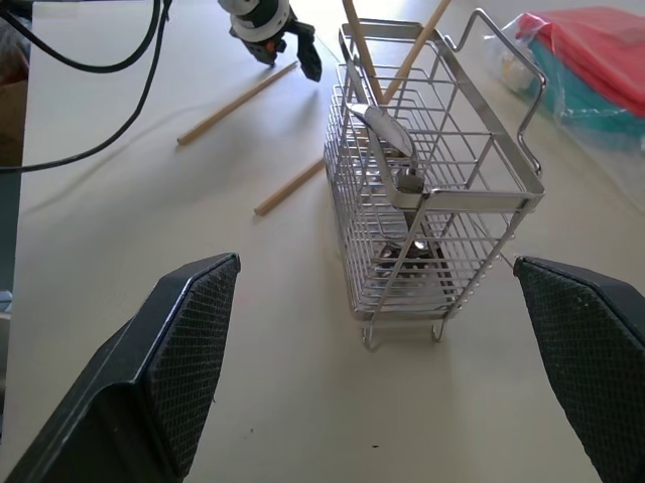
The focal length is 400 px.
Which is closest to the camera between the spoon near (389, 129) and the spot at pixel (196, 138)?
spoon near (389, 129)

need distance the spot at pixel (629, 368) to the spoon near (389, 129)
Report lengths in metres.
0.159

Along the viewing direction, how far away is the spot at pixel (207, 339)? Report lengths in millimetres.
78

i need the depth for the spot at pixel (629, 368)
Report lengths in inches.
2.5

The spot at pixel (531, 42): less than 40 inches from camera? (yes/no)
yes

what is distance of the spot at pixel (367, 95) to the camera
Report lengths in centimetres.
24.0

